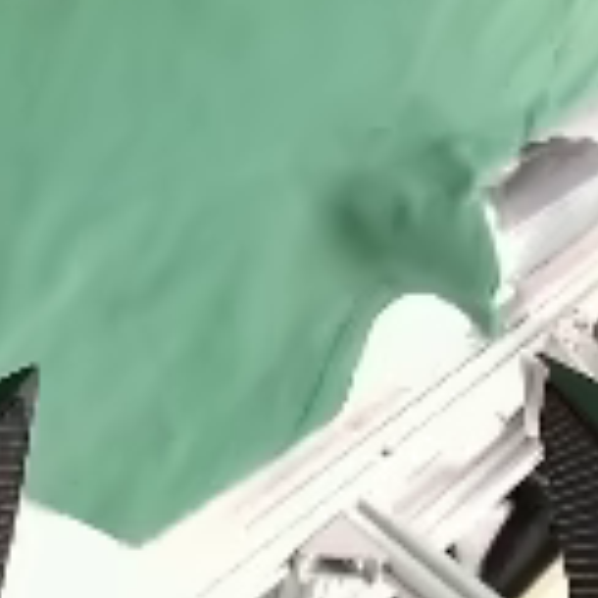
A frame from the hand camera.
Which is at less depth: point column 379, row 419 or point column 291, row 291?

point column 291, row 291

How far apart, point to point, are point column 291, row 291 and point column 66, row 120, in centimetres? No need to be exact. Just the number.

15

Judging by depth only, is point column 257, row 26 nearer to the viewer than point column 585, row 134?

yes

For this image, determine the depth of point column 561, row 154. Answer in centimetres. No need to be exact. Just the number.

59

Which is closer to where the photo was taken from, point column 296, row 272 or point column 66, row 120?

point column 66, row 120

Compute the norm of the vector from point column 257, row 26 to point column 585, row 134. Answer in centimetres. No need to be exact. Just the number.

33

